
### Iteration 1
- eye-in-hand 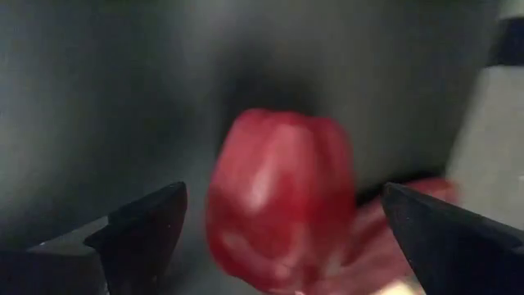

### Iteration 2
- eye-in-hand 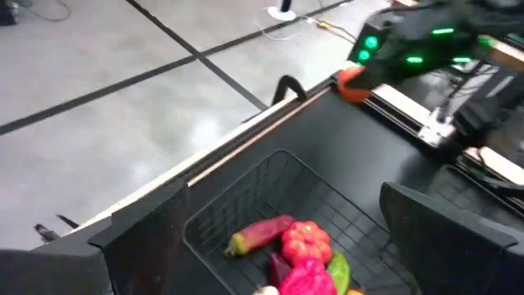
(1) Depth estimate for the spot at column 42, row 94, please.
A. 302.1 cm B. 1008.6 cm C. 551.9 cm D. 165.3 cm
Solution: D. 165.3 cm
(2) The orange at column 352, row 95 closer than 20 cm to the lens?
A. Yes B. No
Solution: B. No
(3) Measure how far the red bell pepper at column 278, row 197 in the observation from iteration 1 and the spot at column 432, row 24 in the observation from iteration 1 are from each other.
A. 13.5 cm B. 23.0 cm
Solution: A. 13.5 cm
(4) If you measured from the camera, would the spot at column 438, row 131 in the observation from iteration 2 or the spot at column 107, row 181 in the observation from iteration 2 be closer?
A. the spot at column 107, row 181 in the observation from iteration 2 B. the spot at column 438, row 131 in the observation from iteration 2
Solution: B. the spot at column 438, row 131 in the observation from iteration 2
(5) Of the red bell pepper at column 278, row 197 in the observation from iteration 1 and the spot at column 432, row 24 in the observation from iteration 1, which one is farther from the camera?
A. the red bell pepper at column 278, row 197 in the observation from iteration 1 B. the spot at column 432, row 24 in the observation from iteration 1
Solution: B. the spot at column 432, row 24 in the observation from iteration 1
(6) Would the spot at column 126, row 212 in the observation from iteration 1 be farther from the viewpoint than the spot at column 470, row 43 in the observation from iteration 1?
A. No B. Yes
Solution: A. No
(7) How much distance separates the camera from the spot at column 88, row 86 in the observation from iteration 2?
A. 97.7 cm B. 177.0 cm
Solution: B. 177.0 cm
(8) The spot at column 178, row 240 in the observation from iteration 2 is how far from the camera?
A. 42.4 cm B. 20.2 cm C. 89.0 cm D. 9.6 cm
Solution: D. 9.6 cm
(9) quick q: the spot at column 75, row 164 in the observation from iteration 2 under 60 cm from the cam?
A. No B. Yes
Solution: A. No
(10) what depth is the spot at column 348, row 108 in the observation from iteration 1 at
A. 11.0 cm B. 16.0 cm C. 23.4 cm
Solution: B. 16.0 cm
